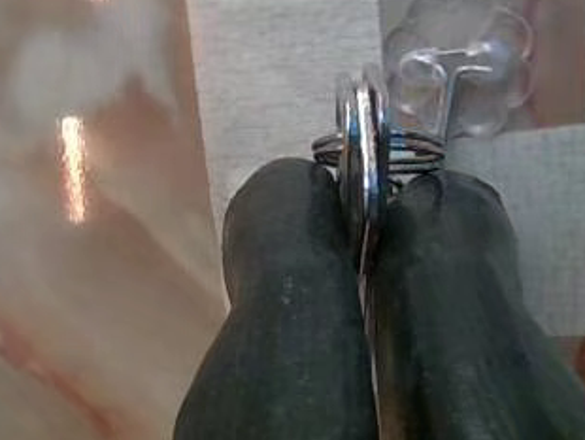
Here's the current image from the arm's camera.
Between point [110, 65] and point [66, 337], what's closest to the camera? point [110, 65]
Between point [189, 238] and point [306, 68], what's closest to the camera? point [306, 68]
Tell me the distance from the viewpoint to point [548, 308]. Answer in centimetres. 11.9
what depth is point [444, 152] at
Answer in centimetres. 11.9
